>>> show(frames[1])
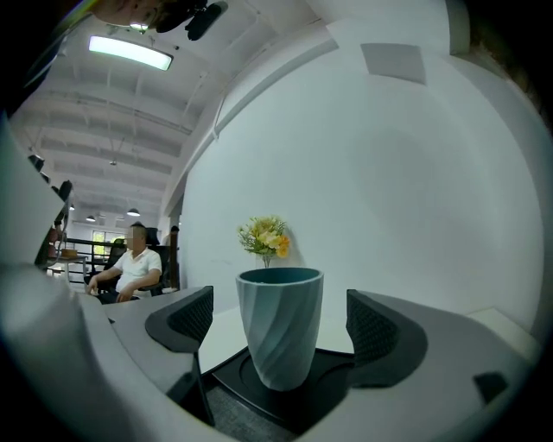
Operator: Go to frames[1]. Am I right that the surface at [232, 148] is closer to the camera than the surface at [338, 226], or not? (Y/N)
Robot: N
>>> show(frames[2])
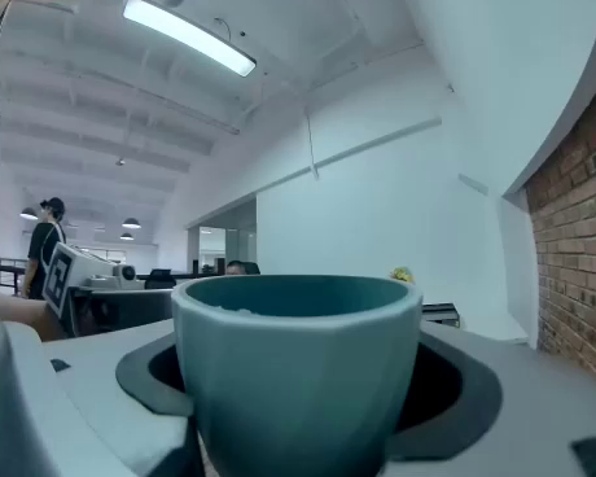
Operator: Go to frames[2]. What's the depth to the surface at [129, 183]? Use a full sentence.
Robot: The depth of the surface at [129, 183] is 4.512 metres.
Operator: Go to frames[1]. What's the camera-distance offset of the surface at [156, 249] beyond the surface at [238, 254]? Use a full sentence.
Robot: The depth of the surface at [156, 249] exceeds that of the surface at [238, 254] by 0.371 metres.
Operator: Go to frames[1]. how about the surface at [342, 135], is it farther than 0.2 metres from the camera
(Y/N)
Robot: Y
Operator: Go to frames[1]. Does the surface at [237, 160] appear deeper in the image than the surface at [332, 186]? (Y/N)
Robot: Y
